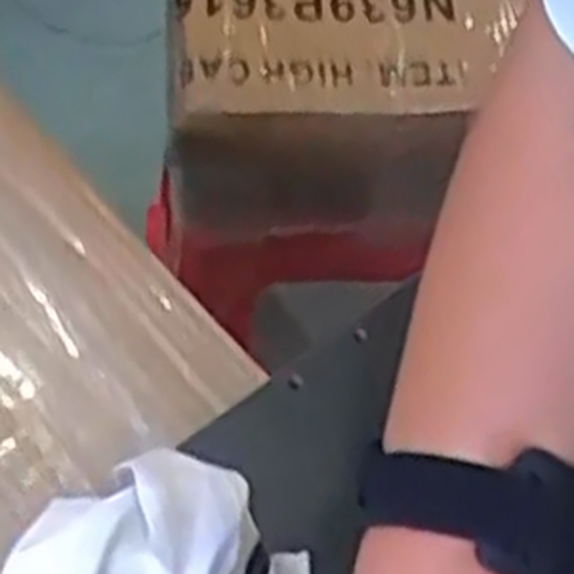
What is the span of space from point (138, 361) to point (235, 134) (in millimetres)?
385

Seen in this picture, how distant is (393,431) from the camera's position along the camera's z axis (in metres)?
0.373

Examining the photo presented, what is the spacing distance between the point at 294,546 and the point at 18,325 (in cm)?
14.4

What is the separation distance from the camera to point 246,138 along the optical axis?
2.786 feet

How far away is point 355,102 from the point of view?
849mm

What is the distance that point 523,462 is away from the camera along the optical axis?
354 millimetres

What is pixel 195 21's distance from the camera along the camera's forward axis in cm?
88.0

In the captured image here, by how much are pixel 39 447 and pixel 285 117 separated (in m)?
0.421

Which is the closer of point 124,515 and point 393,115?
point 124,515

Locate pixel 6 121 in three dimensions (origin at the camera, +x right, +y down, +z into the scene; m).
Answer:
(-0.122, -0.072, 0.545)

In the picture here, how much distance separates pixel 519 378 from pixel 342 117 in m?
0.516

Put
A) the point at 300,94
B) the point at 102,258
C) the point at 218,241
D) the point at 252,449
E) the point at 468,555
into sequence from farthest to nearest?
the point at 218,241 > the point at 300,94 > the point at 102,258 > the point at 252,449 > the point at 468,555

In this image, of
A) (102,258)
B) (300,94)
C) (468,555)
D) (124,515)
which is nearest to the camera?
(468,555)

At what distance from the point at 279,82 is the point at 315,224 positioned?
151 millimetres

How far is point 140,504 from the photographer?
1.279 ft

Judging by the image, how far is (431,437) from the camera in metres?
0.363

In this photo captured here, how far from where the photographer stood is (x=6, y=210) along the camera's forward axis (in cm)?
51.7

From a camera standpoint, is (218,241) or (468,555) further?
(218,241)

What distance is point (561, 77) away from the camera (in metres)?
0.350

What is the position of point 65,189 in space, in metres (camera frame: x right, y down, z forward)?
(-0.092, -0.041, 0.526)

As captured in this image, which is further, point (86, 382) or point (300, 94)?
point (300, 94)

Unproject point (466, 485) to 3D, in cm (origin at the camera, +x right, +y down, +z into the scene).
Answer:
(5.0, 5.5, 35.3)

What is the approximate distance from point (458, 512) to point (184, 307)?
0.176m
